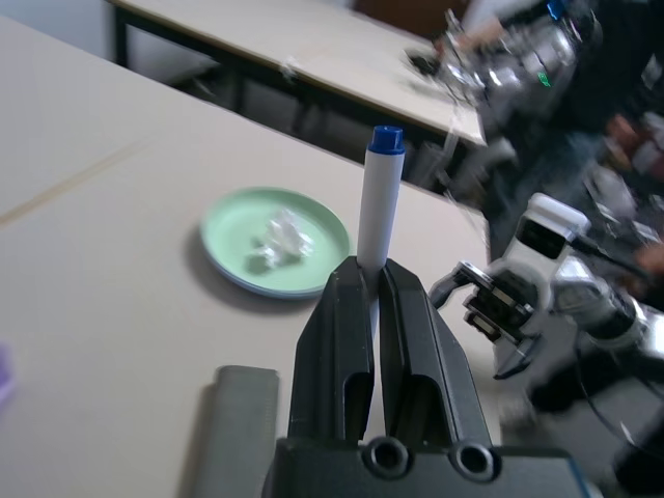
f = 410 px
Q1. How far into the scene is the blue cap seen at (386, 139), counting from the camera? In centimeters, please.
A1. 10.7

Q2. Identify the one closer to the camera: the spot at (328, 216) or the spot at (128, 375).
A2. spot at (128, 375)

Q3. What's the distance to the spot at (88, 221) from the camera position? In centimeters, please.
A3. 50.2

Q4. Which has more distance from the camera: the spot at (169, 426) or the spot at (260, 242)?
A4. spot at (260, 242)

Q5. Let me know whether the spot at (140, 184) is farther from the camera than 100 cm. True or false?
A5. False.

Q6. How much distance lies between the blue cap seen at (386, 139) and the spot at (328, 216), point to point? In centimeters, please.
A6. 51.7

